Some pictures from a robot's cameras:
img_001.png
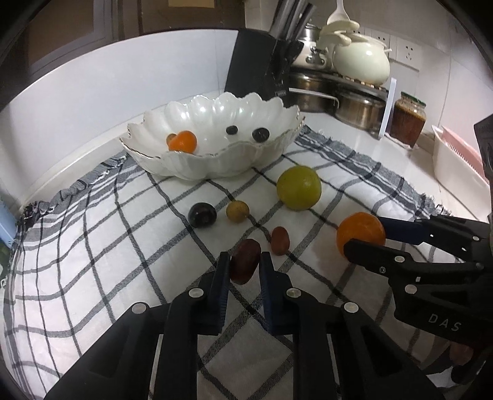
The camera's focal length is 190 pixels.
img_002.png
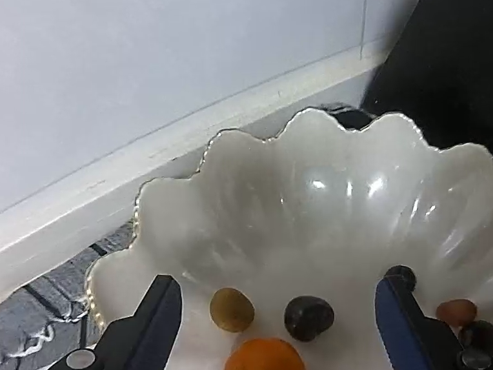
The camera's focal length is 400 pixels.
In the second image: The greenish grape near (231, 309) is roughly 2.9 centimetres across.
